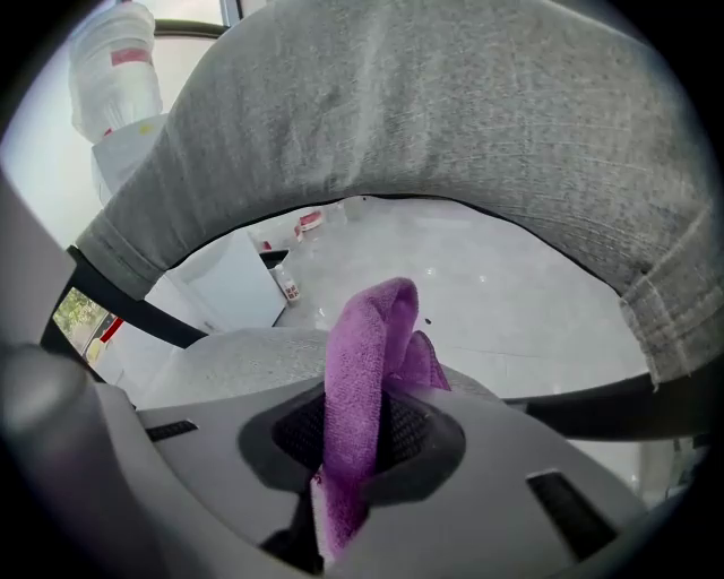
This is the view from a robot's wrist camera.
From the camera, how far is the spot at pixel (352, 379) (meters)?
0.079 meters
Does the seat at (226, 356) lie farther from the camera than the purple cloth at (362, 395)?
yes
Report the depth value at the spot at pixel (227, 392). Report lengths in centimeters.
12.5 centimeters
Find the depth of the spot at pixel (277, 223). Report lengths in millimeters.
801 millimeters
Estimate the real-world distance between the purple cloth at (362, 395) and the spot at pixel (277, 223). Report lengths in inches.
36.7 inches
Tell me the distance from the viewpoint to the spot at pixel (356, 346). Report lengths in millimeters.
86 millimeters
